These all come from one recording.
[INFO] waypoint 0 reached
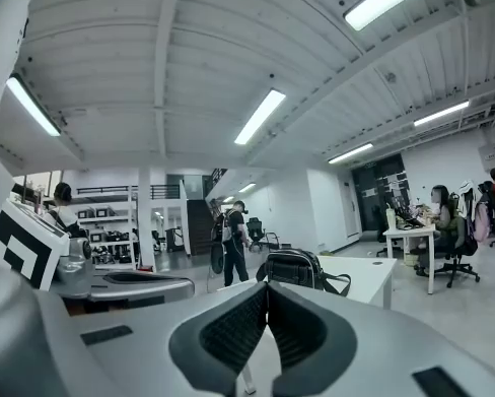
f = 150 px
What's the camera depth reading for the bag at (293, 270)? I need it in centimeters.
50 centimeters
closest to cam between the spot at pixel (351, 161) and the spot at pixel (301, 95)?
the spot at pixel (301, 95)
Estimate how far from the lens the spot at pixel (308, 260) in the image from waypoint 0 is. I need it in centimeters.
47 centimeters
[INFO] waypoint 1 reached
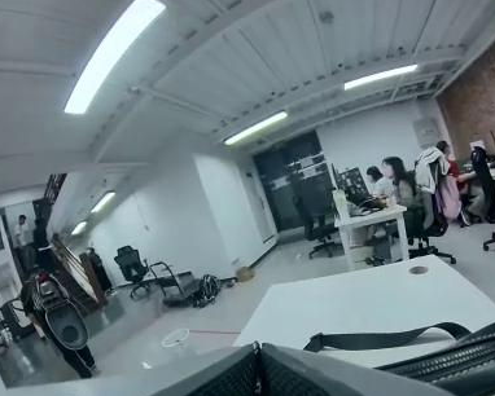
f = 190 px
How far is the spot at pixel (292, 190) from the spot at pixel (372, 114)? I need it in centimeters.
255 centimeters
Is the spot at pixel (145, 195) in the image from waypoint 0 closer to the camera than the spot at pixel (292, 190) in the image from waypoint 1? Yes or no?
yes
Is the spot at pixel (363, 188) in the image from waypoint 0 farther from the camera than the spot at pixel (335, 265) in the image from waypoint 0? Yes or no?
yes
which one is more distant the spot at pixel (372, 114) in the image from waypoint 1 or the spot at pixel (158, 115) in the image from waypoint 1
the spot at pixel (372, 114) in the image from waypoint 1
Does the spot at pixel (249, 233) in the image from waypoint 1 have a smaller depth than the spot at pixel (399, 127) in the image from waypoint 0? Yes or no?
no
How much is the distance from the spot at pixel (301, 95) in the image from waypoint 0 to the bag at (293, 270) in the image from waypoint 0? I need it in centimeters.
244 centimeters
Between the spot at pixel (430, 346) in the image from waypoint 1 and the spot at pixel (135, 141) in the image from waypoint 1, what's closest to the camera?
the spot at pixel (430, 346) in the image from waypoint 1
